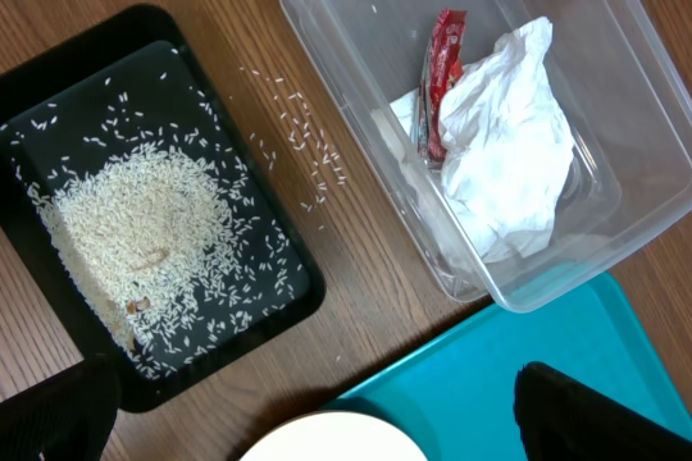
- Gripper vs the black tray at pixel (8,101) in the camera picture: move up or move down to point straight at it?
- Up.
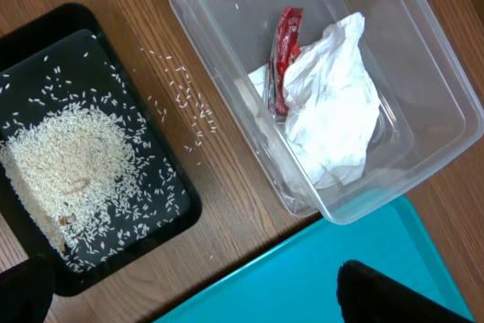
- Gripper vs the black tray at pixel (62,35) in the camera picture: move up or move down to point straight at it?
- Up.
